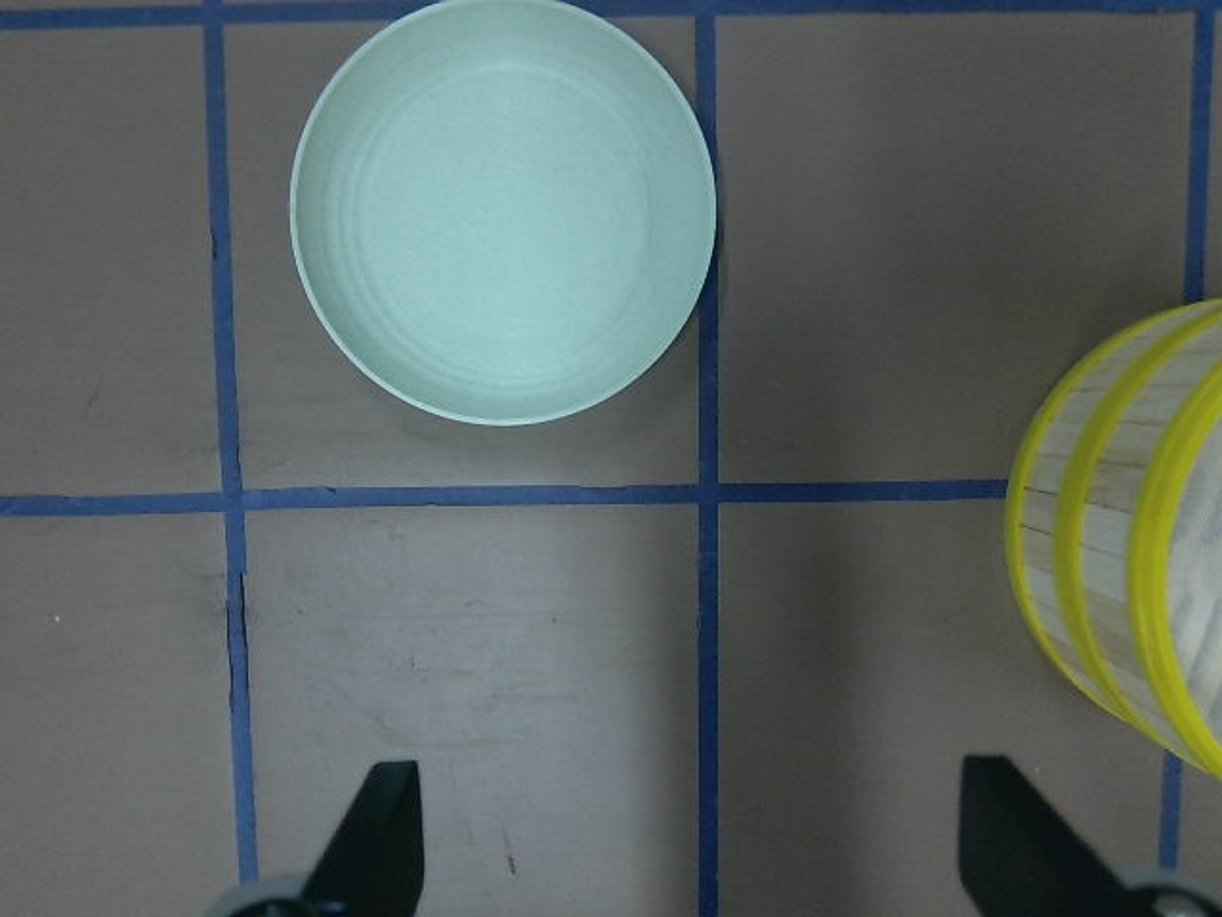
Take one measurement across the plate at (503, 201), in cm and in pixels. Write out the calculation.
Physical size ≈ 20.1 cm
Edges: (291, 212), (715, 212)
Size in pixels = 715 - 291 = 424 px
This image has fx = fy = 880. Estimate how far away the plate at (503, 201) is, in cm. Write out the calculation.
Distance = focal length × physical size / size in pixels = 880 × 20.1 / 424 = 41.7 cm
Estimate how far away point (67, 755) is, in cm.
46.1
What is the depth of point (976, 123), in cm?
43.7
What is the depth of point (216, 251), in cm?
44.2
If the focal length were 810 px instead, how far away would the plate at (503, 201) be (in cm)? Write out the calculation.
Distance = focal length × physical size / size in pixels = 810 × 20.1 / 424 = 38.4 cm
